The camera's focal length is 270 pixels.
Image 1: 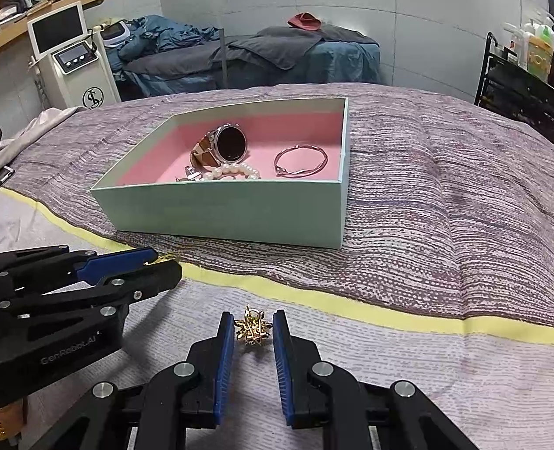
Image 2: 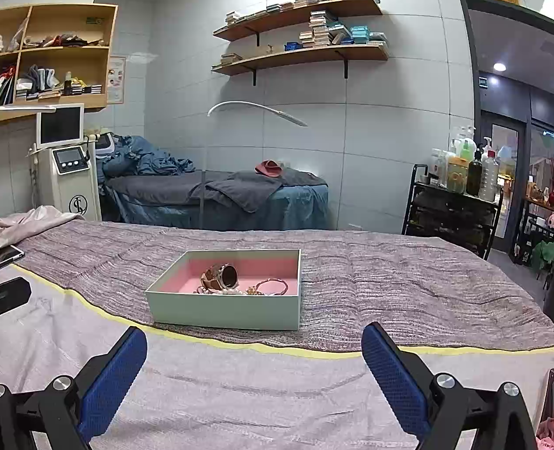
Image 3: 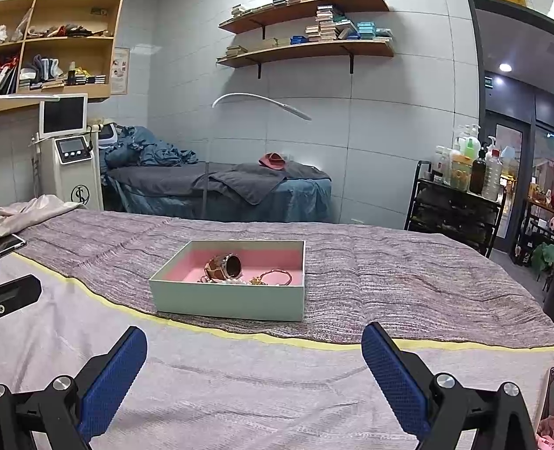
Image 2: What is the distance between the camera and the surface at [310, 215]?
126.7 centimetres.
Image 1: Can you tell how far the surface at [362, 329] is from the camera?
12.3 centimetres.
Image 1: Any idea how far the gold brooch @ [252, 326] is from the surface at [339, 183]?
8.1 centimetres.
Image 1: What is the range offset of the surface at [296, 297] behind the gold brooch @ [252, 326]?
2.3 centimetres.
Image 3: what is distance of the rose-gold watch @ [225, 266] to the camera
40.0 centimetres.
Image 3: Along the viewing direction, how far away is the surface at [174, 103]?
232.9 centimetres.
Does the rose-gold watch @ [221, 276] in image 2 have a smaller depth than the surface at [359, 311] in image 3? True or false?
False.
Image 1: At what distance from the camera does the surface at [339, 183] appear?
13.0 centimetres.
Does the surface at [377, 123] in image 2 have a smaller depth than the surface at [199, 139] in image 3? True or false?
True.
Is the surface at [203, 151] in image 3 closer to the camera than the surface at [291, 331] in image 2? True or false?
False.
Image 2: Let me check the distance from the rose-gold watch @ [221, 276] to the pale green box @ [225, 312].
9.9 centimetres.
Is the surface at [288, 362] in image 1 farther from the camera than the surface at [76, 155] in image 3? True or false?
False.
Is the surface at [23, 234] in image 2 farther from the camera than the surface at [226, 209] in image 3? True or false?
False.
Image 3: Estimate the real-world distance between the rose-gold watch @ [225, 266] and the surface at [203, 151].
201.2 centimetres.
